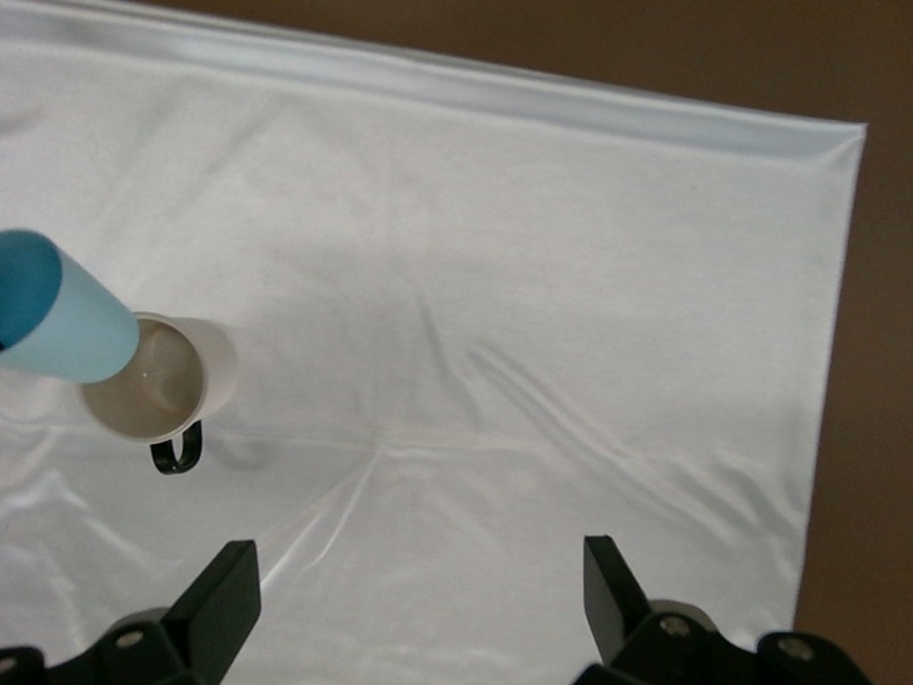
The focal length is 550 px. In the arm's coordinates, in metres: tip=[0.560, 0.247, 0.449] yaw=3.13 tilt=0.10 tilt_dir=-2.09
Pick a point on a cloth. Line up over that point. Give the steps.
Cloth: pixel (524, 306)
Spot straight below the gripper: (426, 408)
Offset right in the image ≈ 0.081 m
Offset up in the image ≈ 0.083 m
Image right, in the arm's axes = (cos(yaw), sin(yaw)) = (cos(3.13), sin(3.13)) = (-1.000, 0.012)
Image up, in the arm's axes = (-sin(yaw), cos(yaw)) = (-0.012, -1.000)
Move = offset right * image right + offset up * image up = 0.081 * (-1.000, 0.012) + 0.083 * (-0.012, -1.000) = (-0.082, -0.082) m
Goal = tip + move = (0.560, 0.247) + (-0.082, -0.082) = (0.478, 0.165) m
Distance to move = sqrt((-0.082)^2 + (-0.082)^2) = 0.116 m
Lined up before moving (within 0.02 m)? 0.116 >= 0.02, so no
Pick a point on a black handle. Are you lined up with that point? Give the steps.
Black handle: pixel (166, 464)
Spot straight below the gripper: (426, 408)
Offset right in the image ≈ -0.207 m
Offset up in the image ≈ -0.039 m
Image right, in the arm's axes = (cos(yaw), sin(yaw)) = (cos(3.13), sin(3.13)) = (-1.000, 0.012)
Image up, in the arm's axes = (-sin(yaw), cos(yaw)) = (-0.012, -1.000)
Move = offset right * image right + offset up * image up = -0.207 * (-1.000, 0.012) + (-0.039) * (-0.012, -1.000) = (0.207, 0.037) m
Goal = tip + move = (0.560, 0.247) + (0.207, 0.037) = (0.767, 0.284) m
Distance to move = sqrt(0.207^2 + 0.037^2) = 0.210 m
Lined up (within 0.02 m)? 0.210 >= 0.02, so no
